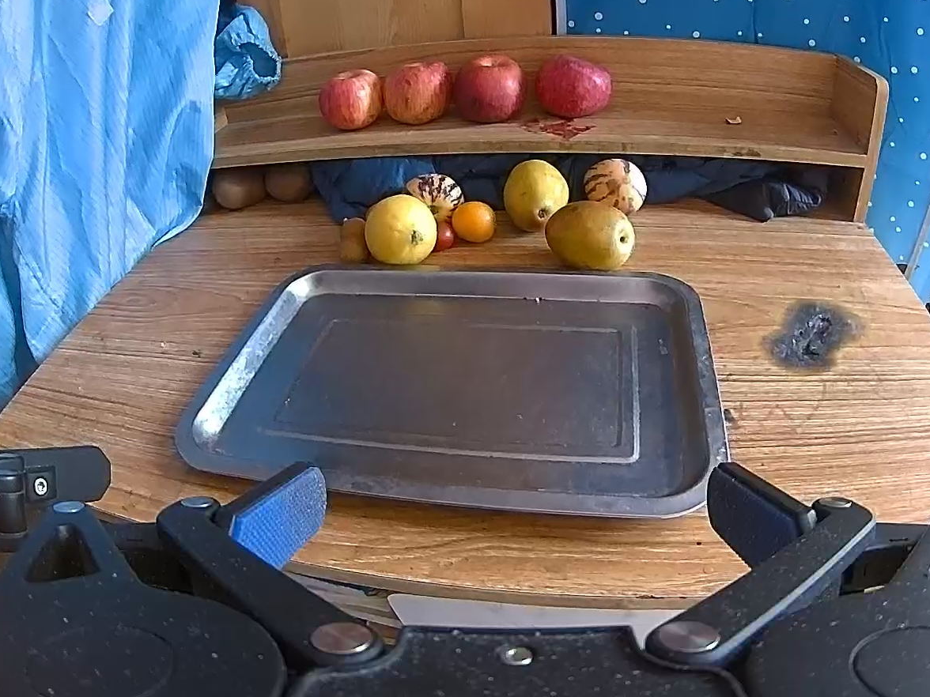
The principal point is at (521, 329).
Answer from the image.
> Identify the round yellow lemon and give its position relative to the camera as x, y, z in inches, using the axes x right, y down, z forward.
(-3.3, -2.7, 16.5)
